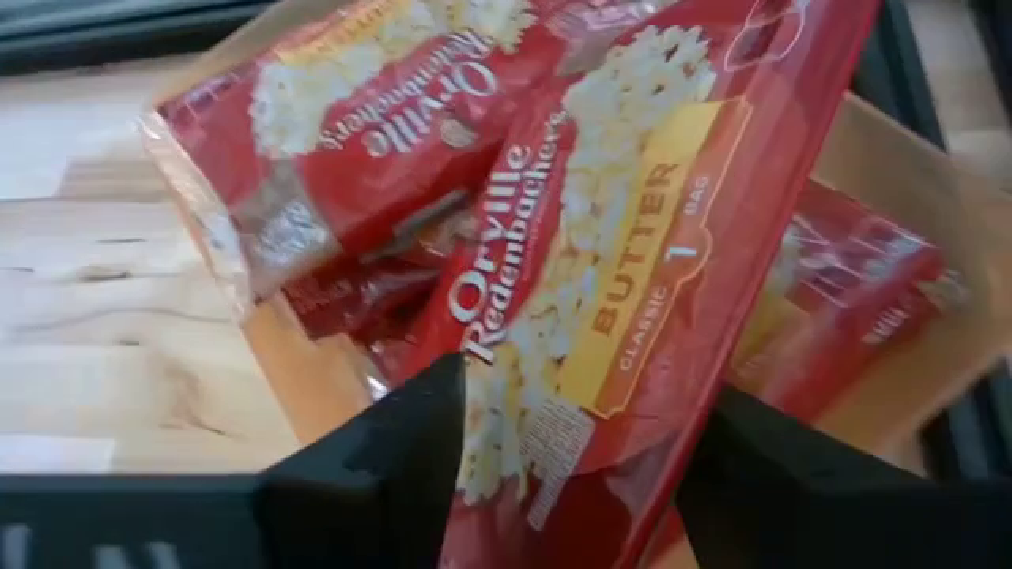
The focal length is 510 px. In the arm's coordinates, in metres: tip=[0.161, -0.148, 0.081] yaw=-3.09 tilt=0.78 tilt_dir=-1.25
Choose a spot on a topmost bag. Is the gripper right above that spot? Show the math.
Topmost bag: pixel (634, 301)
Where the gripper would land: (560, 373)
Gap right in the picture ≈ 0.017 m
Gap up in the picture ≈ 0.004 m
Picture right, in the arm's axes = (cos(yaw), sin(yaw)) = (cos(-3.09), sin(-3.09)) = (-0.999, -0.052)
Picture up, in the arm's axes = (-sin(yaw), cos(yaw)) = (0.052, -0.999)
Move = gap right × picture right + gap up × picture up = 0.017 × (-0.999, -0.052) + 0.004 × (0.052, -0.999) = (-0.017, -0.005) m
Target = tip + move = (0.161, -0.148) + (-0.017, -0.005) = (0.144, -0.153) m
Length of the move = √((-0.017)² + (-0.005)²) = 0.018 m
Lined up (within 0.02 m)? 0.018 < 0.02, so yes
